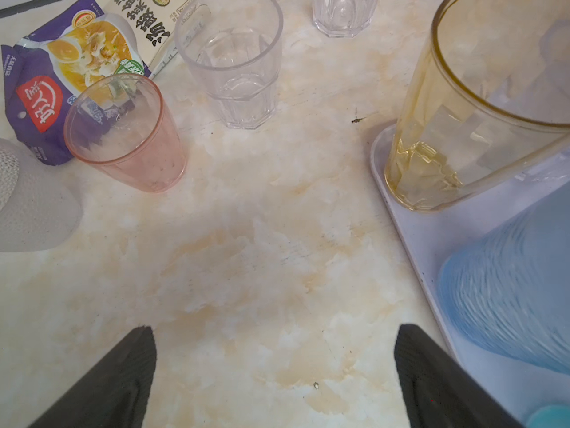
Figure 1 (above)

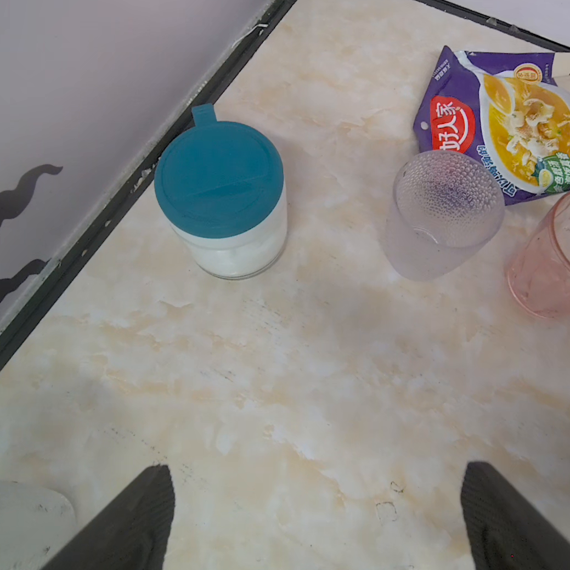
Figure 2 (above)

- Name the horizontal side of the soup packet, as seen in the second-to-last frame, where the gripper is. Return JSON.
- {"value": "right"}
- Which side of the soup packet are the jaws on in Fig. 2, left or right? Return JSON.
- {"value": "left"}
